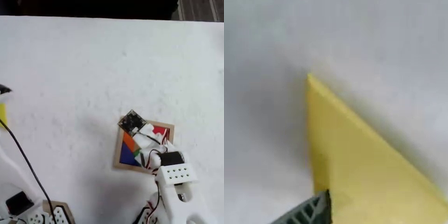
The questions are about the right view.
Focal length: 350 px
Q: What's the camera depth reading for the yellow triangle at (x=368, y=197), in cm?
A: 12.4 centimeters.
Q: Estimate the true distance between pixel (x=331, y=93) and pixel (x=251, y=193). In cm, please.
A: 4.8 centimeters.
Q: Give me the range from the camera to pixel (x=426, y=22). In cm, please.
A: 10.9 centimeters.
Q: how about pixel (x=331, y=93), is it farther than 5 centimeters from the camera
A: Yep.
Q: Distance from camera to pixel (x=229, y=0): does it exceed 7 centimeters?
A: Yep.
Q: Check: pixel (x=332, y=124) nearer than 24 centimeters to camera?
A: Yep.
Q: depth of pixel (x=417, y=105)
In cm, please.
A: 11.7 centimeters.
